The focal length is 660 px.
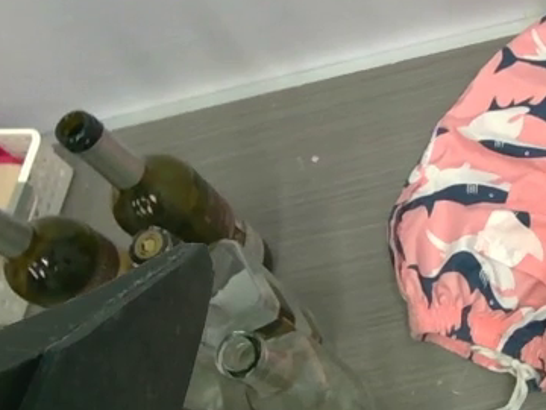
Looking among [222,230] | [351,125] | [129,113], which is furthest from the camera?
[129,113]

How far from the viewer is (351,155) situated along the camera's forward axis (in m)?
0.73

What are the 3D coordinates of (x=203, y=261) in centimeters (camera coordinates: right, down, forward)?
(-1.5, 1.3, 15.5)

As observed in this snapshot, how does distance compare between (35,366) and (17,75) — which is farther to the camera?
(17,75)

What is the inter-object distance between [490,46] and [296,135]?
0.818 ft

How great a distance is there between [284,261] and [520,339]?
0.26 metres

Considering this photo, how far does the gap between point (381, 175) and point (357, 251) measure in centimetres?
9.0

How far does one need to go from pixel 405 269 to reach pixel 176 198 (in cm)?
21.0

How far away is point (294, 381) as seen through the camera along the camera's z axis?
425 millimetres

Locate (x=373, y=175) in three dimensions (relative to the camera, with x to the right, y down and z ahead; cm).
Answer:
(11.1, -3.2, 71.0)

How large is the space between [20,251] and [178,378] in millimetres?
428

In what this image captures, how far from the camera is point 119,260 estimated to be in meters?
0.60

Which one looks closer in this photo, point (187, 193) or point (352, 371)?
point (187, 193)

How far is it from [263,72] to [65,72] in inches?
8.91

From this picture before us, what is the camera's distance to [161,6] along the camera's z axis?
2.400 feet

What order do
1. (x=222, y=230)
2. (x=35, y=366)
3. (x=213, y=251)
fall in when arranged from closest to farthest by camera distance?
1. (x=35, y=366)
2. (x=213, y=251)
3. (x=222, y=230)

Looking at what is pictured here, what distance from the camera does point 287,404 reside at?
44.1cm

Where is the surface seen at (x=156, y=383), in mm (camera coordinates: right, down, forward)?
(-20, 32, 127)

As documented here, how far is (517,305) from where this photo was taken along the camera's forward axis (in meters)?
0.57

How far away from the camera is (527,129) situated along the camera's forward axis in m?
0.63

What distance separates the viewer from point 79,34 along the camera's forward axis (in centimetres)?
76.7

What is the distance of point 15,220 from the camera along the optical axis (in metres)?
0.53

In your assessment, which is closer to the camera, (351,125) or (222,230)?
(222,230)
